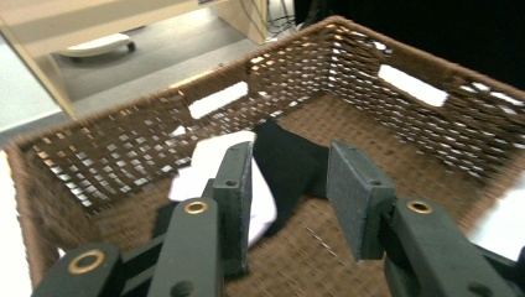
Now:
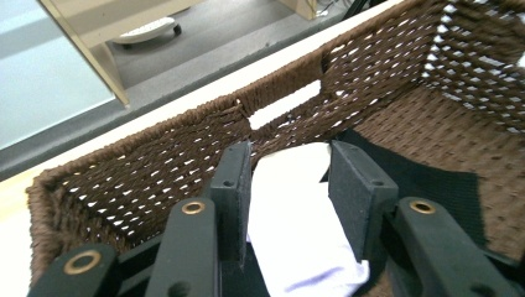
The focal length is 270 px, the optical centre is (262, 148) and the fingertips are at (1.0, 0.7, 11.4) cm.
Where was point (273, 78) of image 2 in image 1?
[207, 77]
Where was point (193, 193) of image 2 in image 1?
[143, 168]
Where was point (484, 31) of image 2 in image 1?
[358, 53]
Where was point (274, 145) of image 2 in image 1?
[210, 131]
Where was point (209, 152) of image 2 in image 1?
[157, 132]
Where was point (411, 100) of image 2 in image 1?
[320, 103]
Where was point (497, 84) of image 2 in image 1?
[371, 91]
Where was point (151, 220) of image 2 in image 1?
[104, 191]
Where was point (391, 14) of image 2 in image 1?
[295, 37]
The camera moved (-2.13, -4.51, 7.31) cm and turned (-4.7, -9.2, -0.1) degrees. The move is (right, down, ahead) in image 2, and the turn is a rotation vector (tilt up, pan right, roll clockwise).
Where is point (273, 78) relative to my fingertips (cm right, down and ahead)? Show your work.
Same point in image 1: (207, 77)
Lens distortion: small
With the camera's turn undone = (207, 77) rotated by (4.7, 9.2, 0.1) degrees = (250, 54)
Shift in y = 54 − 78 = -24 px
Pixels from centre = 54 − 148 = -94 px
Depth = (focal length × move down − pixels from centre × move ahead) / shift = (270 × (-4.51) − (-94) × 7.31) / (-24) = (-1217.7 − (-687.14)) / (-24) = -530.56 / (-24) = 22.1 cm
Right of the camera = (x − centre x) × depth / focal length = (273 − 262) × 22.1 / 270 = 0.9 cm
Down from the camera = (y − centre y) × depth / focal length = (78 − 148) × 22.1 / 270 = -5.7 cm
From the fingertips = (right, down, depth) − fingertips = (0.9, -5.7, 22.1) − (1.0, 0.7, 11.4) = (-0.1, -6.4, 10.7) cm
Between the fingers? no
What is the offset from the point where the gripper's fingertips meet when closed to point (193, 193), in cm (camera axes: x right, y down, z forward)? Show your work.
Same point in image 1: (143, 168)
Lens distortion: small
With the camera's turn undone = (143, 168) rotated by (4.7, 9.2, 0.1) degrees = (192, 145)
Shift in y = 145 − 193 = -48 px
Pixels from centre = 145 − 148 = -3 px
Depth = (focal length × move down − pixels from centre × move ahead) / shift = (270 × (-4.51) − (-3) × 7.31) / (-48) = (-1217.7 − (-21.93)) / (-48) = -1195.77 / (-48) = 24.9 cm
Right of the camera = (x − centre x) × depth / focal length = (193 − 262) × 24.9 / 270 = -6.4 cm
Down from the camera = (y − centre y) × depth / focal length = (193 − 148) × 24.9 / 270 = 4.2 cm
From the fingertips = (right, down, depth) − fingertips = (-6.4, 4.2, 24.9) − (1.0, 0.7, 11.4) = (-7.4, 3.5, 13.5) cm
Between the fingers? no
